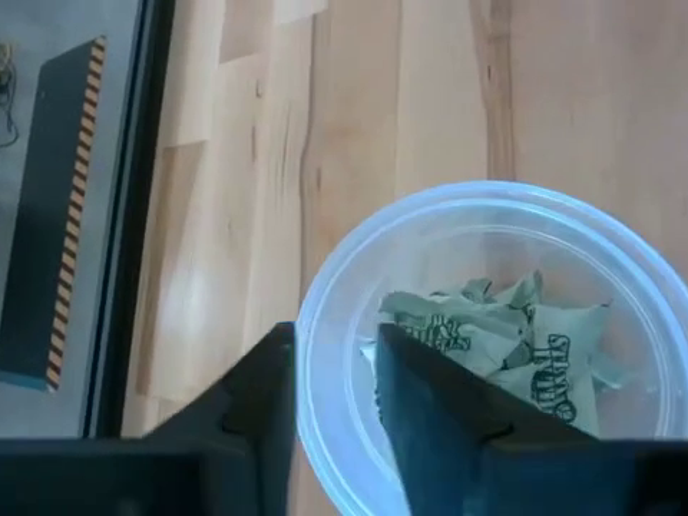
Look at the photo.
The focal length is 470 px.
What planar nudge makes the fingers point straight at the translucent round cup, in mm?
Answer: right by 67; up by 16
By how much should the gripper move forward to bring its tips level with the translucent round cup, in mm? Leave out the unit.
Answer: 9
